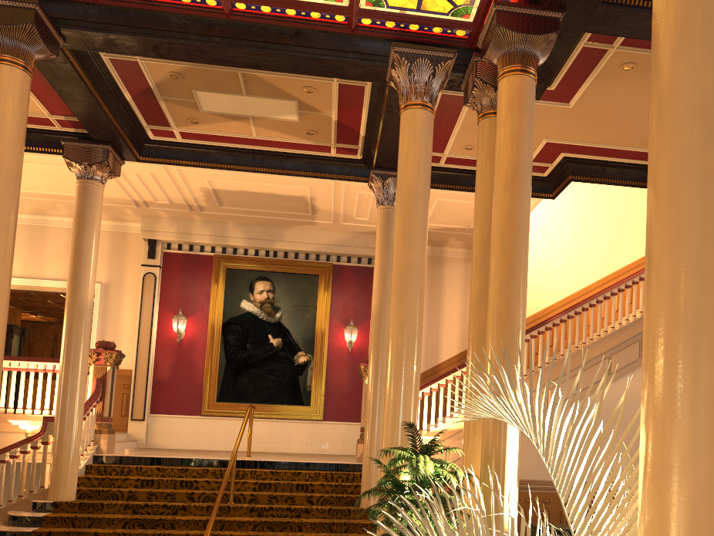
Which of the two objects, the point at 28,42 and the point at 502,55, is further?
the point at 28,42

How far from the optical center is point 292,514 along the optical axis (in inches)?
358

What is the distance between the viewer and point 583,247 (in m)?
15.7

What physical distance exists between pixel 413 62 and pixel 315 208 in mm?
6562

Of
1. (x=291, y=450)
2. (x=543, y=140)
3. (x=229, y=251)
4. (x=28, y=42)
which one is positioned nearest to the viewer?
(x=28, y=42)

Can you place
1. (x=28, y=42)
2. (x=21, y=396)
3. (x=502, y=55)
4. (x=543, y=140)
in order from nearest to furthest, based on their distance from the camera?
(x=502, y=55), (x=28, y=42), (x=543, y=140), (x=21, y=396)

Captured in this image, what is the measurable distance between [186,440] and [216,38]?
9049 mm

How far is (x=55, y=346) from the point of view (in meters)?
19.9

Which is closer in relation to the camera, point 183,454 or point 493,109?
point 493,109

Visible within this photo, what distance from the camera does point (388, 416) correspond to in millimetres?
6472

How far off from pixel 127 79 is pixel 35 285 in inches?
299

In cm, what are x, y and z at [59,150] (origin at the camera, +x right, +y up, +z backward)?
(-433, 164, -1071)

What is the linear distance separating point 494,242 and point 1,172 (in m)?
4.63

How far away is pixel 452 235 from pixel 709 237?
1364 centimetres

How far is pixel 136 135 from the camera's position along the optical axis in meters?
10.4

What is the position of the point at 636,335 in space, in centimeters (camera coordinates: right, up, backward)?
(493, -115, -1140)

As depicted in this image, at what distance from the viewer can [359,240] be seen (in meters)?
14.9

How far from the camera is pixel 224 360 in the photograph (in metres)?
14.5

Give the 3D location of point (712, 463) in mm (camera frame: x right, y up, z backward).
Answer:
(562, -300, -973)

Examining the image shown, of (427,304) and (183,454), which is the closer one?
(183,454)

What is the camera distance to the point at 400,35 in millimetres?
7486

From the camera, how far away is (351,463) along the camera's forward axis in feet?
34.1

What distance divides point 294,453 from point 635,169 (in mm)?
8633
